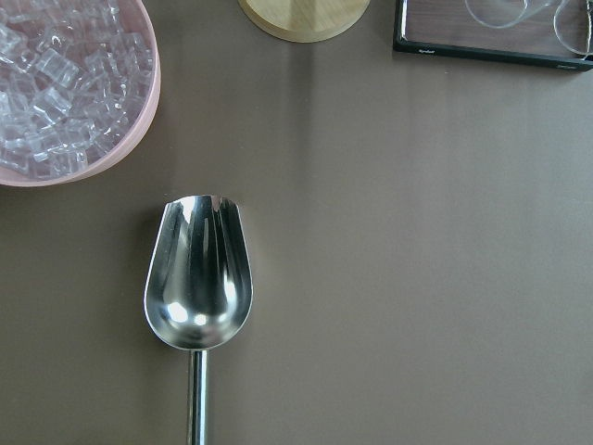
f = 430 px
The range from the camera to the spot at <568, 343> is 43.6 cm.
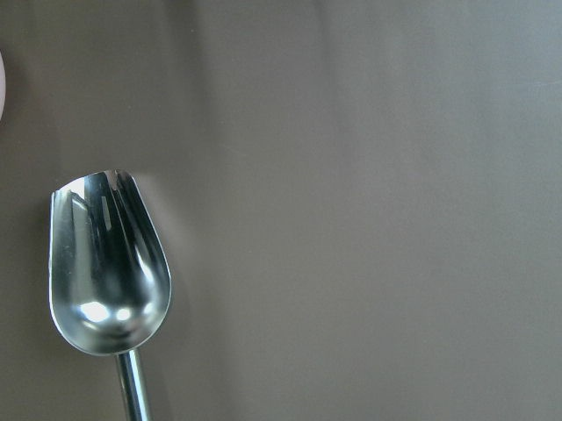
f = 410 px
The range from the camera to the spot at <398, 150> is 34.9 cm.
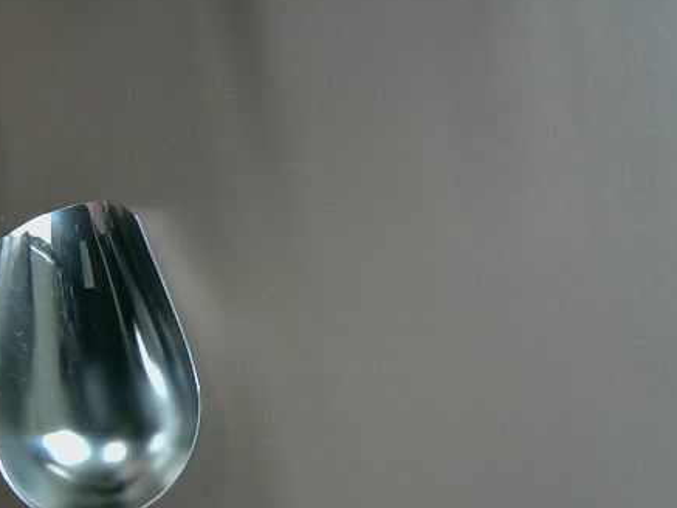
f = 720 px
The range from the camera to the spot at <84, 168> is 35.6 cm.
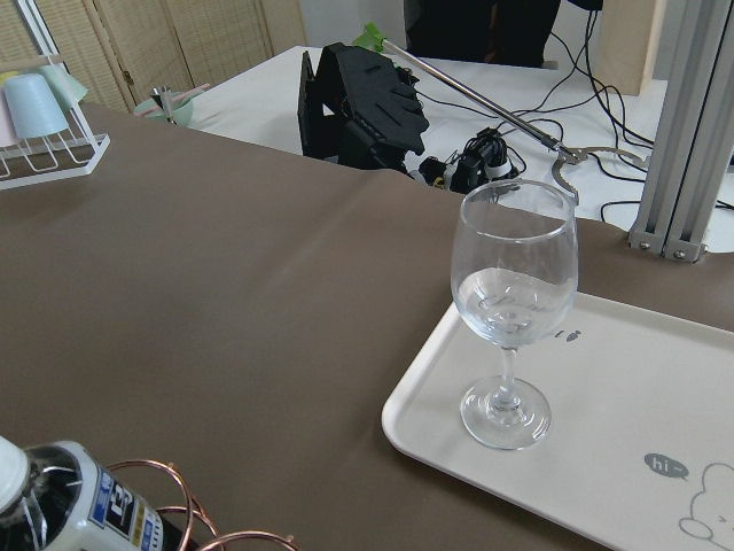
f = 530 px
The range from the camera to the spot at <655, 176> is 49.5 cm.
